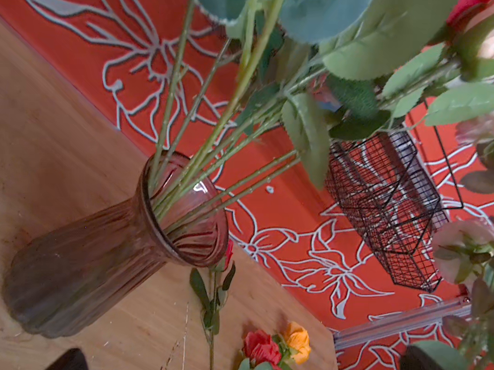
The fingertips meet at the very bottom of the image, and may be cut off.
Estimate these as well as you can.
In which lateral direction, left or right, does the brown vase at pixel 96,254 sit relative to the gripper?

Left!

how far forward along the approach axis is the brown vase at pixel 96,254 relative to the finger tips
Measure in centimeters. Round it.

Roughly 15 centimeters.

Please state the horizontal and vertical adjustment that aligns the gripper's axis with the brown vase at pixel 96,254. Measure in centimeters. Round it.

Left 12 centimeters and down 8 centimeters.

